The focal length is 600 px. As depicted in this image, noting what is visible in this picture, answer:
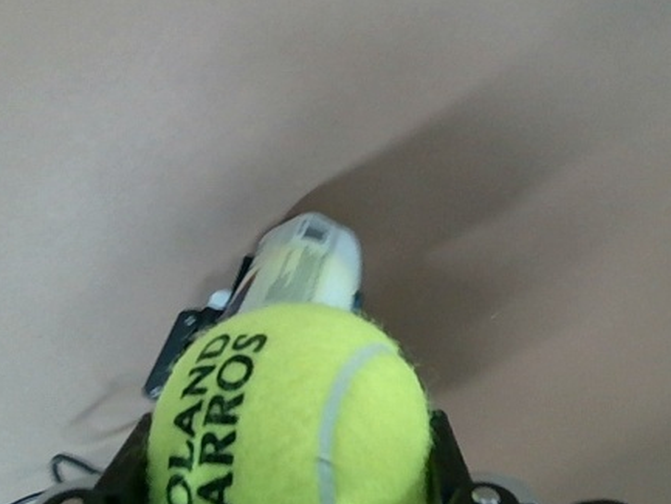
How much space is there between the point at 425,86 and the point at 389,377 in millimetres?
273

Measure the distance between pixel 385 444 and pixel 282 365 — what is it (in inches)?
1.02

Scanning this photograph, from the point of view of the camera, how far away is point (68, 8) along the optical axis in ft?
1.203

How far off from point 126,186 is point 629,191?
1.124ft

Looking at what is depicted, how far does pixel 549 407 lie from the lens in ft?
1.580

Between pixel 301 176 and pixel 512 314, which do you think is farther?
pixel 512 314

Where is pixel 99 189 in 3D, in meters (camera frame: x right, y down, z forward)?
(-0.169, -0.045, 0.427)

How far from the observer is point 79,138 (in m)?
0.409

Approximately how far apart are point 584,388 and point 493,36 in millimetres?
280

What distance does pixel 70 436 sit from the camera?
557 millimetres

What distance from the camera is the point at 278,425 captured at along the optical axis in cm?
11.8

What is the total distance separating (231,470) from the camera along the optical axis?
0.116m

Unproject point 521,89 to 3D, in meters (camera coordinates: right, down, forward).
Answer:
(0.114, -0.100, 0.363)

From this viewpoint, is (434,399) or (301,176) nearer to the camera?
(301,176)

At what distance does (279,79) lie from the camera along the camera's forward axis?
375 millimetres

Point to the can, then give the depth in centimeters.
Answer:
(299,269), 35.2 centimeters

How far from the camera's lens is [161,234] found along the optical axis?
1.443ft

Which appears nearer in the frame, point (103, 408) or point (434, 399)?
point (434, 399)
